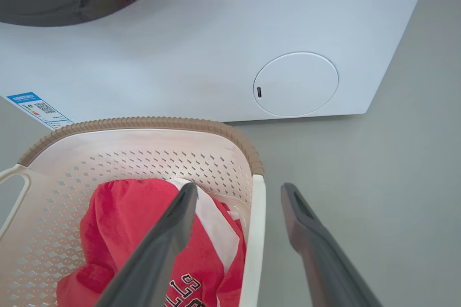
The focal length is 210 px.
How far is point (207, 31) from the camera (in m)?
0.243
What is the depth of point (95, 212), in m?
0.264
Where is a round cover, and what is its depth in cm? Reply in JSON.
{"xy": [295, 83], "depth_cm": 30.1}
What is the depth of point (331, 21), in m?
0.219
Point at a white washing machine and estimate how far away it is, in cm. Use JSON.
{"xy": [175, 63], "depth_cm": 28.7}
